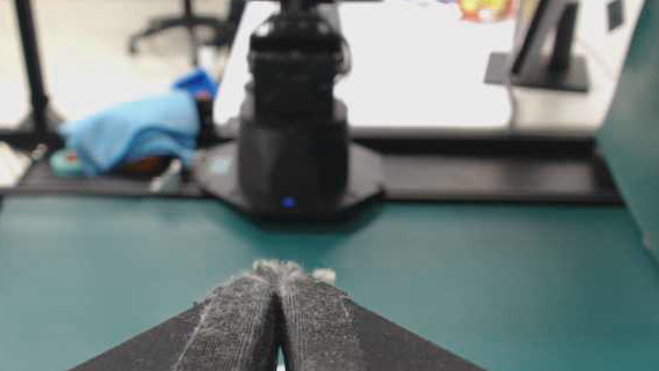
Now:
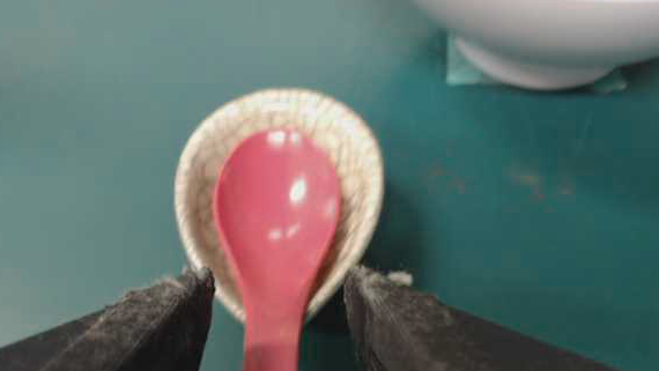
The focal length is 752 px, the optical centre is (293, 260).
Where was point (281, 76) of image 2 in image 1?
out of view
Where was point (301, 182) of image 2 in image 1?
out of view
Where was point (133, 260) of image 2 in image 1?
out of view
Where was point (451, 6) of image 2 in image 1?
out of view
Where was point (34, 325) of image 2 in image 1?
out of view
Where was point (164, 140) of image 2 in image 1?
out of view
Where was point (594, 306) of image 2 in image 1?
out of view
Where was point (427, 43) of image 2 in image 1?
out of view
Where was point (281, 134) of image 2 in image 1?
out of view
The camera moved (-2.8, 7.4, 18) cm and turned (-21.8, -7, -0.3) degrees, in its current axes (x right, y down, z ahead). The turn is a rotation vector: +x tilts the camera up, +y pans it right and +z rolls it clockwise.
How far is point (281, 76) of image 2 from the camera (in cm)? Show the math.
Match in image 1: out of view, so can't triangulate
Depth by eye: about 29.4 cm
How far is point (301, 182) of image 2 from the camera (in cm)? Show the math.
Match in image 1: out of view, so can't triangulate
Depth by eye: about 23.4 cm
